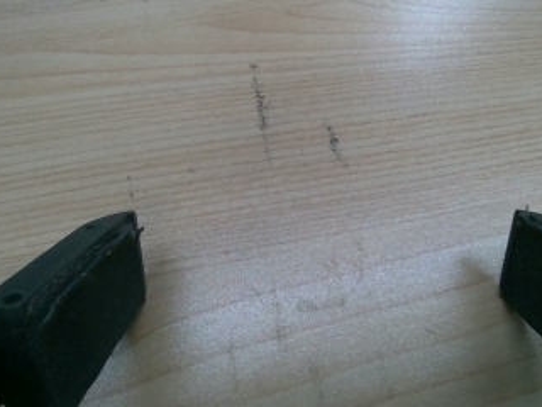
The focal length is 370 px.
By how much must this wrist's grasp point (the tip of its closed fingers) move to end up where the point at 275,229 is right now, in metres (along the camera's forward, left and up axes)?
(-0.009, 0.013, -0.001)

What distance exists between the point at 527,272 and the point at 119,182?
0.357 ft

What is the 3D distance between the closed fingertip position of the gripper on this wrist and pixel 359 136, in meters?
0.032

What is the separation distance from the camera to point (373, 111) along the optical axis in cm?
12.0

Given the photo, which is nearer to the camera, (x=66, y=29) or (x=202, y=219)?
(x=202, y=219)

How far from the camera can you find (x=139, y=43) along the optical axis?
138mm

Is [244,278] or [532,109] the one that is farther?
[532,109]

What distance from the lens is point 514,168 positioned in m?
0.109

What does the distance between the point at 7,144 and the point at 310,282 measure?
0.106m

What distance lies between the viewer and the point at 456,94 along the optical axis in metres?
0.122

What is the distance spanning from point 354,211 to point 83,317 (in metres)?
0.072

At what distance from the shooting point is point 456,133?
115mm

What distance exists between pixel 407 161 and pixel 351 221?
0.089ft

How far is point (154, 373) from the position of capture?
0.088 meters

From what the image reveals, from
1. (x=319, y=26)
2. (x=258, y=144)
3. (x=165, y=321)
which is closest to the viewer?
(x=165, y=321)

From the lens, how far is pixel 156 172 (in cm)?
11.3

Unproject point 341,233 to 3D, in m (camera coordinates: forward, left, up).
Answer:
(0.102, -0.020, -0.008)

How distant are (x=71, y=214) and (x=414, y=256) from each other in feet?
0.321

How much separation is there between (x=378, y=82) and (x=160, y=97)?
7.6cm

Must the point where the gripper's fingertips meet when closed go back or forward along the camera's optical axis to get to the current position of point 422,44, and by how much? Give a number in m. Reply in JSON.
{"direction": "forward", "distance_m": 0.021}

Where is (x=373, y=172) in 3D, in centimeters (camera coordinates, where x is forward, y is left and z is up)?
(11.0, -3.1, 0.9)

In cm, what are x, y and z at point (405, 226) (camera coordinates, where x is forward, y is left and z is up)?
(10.2, -3.8, -0.6)

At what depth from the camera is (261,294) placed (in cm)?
9.6

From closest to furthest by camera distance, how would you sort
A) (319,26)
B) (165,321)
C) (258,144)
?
(165,321)
(258,144)
(319,26)

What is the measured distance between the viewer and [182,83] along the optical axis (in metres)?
0.128

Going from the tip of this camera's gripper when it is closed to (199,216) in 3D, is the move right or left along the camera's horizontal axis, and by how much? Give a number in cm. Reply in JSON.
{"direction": "left", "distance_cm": 3.5}

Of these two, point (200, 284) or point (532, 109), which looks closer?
point (200, 284)
